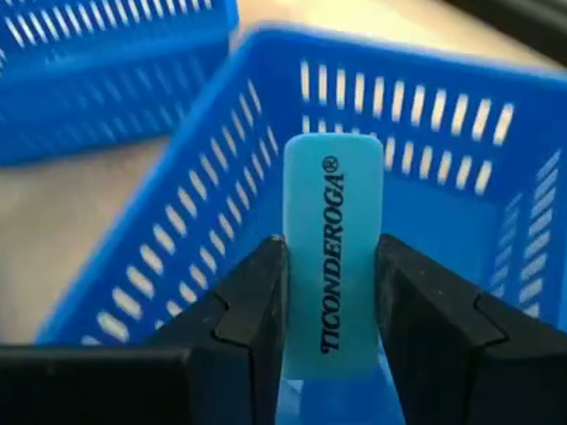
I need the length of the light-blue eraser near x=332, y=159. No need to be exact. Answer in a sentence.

Judging from the image, the light-blue eraser near x=332, y=159 is about 5 centimetres long.

